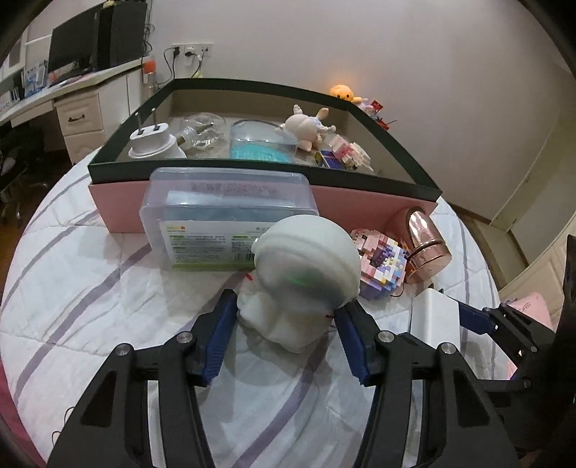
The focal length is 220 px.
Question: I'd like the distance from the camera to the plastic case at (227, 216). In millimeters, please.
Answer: It's 98mm away.

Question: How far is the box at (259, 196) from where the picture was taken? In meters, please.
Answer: Estimated at 0.104m.

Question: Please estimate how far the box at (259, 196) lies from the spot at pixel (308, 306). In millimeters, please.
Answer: That's roughly 55mm.

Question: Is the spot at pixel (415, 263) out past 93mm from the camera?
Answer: yes

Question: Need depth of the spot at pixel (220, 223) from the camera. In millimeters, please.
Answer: Around 100mm.

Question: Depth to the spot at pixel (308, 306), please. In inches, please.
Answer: Approximately 3.6in.

